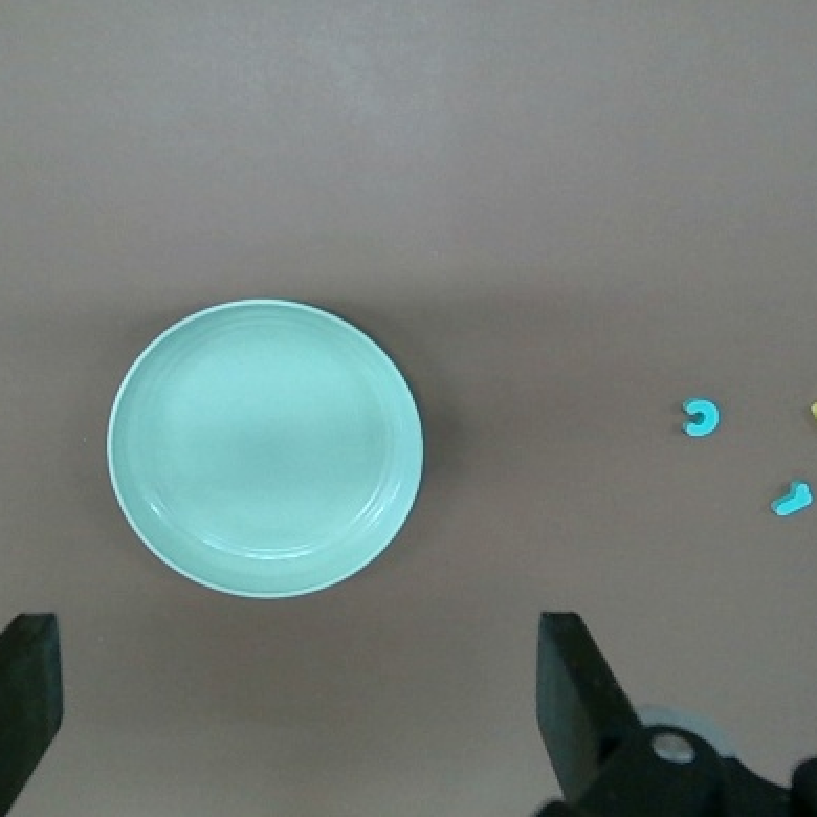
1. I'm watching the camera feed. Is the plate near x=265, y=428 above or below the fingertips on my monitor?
The plate near x=265, y=428 appears above the fingertips in the image.
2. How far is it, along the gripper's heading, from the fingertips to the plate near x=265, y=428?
Looking down the gripper's axis, the fingertips are behind the plate near x=265, y=428 by 14.3 inches.
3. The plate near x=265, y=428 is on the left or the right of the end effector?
The side of the gripper that the plate near x=265, y=428 is on is the left.
